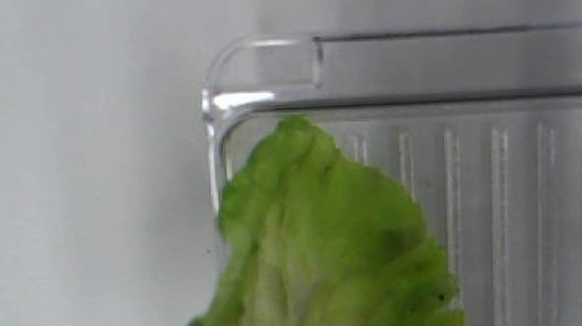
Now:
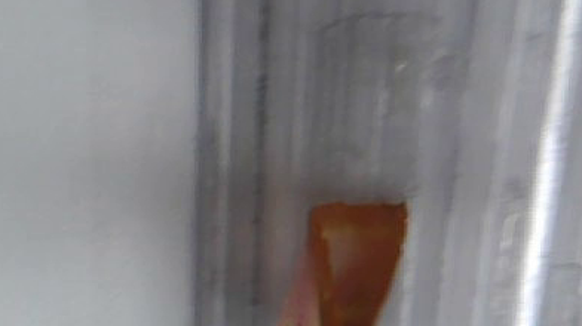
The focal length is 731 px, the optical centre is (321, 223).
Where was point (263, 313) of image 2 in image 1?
out of view
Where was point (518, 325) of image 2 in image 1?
out of view
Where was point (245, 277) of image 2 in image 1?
out of view
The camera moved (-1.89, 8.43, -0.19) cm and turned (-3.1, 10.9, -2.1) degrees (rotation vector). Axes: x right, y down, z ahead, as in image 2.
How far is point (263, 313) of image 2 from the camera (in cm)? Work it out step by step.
Match in image 1: out of view, so can't triangulate
Depth ≈ 20.9 cm
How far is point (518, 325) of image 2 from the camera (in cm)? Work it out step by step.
Match in image 1: out of view, so can't triangulate
Depth ≈ 22.5 cm
